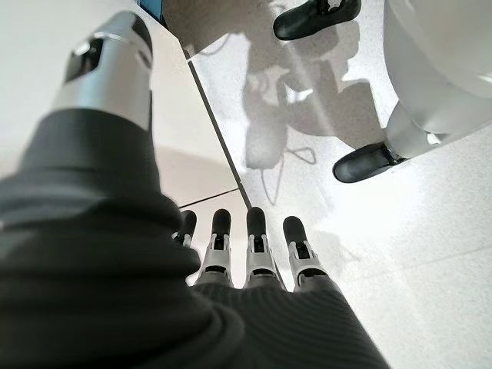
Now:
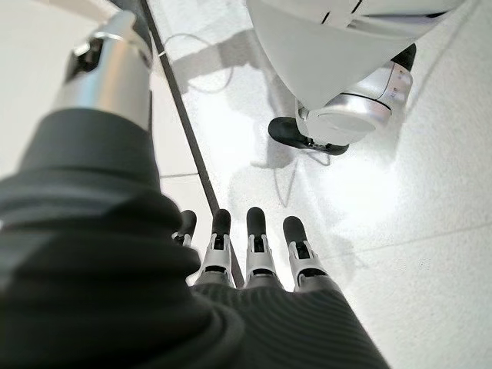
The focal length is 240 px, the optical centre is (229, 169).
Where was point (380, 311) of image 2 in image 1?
[449, 326]
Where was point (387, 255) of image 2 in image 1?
[454, 266]
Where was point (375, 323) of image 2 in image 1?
[444, 339]
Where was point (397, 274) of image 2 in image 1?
[466, 285]
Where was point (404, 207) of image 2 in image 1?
[470, 214]
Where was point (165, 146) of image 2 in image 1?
[210, 162]
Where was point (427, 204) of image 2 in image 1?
out of view
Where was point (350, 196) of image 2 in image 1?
[408, 204]
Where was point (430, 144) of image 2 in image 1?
out of view
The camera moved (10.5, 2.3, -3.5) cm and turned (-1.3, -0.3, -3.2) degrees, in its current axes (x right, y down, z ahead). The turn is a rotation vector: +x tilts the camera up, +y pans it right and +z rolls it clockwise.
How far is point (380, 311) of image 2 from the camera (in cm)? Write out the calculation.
In image 1: (449, 326)
Lens distortion: too large to triangulate
Depth ≈ 56.7 cm
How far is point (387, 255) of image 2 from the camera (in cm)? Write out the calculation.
In image 1: (454, 266)
Lens distortion: too large to triangulate
Depth ≈ 56.0 cm
